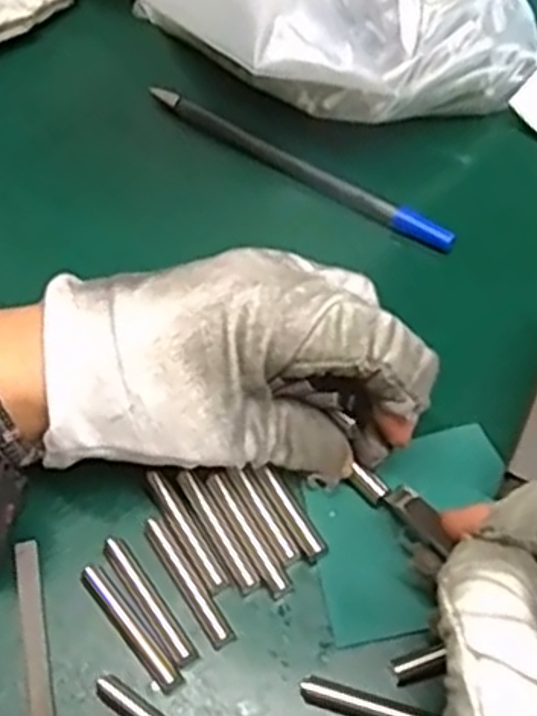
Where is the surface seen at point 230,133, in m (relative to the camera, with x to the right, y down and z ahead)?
(-0.015, -0.092, 0.409)

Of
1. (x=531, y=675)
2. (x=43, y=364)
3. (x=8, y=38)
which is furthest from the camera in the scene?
(x=8, y=38)

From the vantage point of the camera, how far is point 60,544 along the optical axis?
12.01 inches

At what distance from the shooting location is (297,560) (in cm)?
29.8

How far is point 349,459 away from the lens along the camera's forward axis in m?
0.30

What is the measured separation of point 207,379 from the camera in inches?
10.72

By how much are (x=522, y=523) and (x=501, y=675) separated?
4.4 centimetres

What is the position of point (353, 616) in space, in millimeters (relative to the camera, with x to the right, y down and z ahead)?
(27, 83, 285)

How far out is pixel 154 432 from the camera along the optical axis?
276mm

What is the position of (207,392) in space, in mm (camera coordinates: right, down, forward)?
(-18, 11, 273)

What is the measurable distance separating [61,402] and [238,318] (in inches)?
2.23

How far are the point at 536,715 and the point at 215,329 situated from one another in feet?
0.45

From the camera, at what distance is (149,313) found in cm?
27.5

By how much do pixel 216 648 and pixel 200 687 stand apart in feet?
0.04

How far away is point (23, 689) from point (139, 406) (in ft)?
0.32

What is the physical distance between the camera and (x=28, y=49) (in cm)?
43.6

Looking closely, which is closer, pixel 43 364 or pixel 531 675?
pixel 531 675

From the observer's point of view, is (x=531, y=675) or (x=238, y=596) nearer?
(x=531, y=675)

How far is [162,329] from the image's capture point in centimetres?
27.2

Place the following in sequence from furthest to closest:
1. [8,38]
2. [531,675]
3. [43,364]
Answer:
[8,38] > [43,364] > [531,675]

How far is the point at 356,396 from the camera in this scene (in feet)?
0.99

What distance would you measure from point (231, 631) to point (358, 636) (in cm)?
4.1
